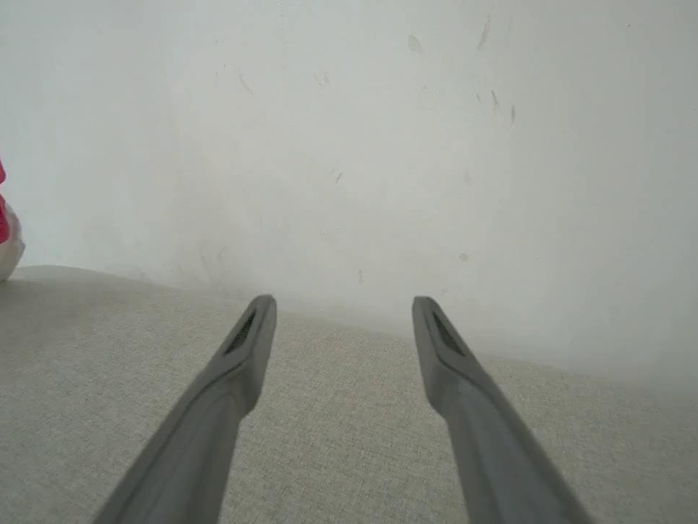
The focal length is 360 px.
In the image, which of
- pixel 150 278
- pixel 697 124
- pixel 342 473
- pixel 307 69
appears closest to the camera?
pixel 342 473

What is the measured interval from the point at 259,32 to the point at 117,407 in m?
0.390

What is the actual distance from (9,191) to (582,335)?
103.5cm

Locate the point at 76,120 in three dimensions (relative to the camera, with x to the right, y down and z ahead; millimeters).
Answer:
(-434, -225, 551)

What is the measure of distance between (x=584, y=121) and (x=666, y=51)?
0.074m

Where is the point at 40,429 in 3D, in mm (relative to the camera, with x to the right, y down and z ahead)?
(-195, 106, 216)

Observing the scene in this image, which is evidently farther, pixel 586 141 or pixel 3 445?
pixel 586 141

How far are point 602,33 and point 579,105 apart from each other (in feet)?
0.186

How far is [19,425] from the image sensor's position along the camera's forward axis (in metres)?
0.219

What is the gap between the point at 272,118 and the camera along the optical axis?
0.428 meters

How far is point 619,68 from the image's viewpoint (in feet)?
0.961

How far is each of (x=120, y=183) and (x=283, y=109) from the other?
336 mm

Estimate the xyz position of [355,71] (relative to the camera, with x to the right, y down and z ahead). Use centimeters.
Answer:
(0.6, -19.8, 37.3)

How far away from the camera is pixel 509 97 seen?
33.2 centimetres

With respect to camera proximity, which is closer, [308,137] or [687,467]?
[687,467]

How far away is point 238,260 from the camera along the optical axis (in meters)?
0.543

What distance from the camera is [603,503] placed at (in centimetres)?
18.3

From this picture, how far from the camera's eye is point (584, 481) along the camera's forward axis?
196 mm

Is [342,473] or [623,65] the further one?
[623,65]

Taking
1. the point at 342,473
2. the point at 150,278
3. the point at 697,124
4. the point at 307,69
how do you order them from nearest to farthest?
1. the point at 342,473
2. the point at 697,124
3. the point at 307,69
4. the point at 150,278

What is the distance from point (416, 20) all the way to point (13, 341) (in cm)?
47.3

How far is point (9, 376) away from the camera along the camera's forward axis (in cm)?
26.3

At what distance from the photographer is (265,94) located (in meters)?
0.419
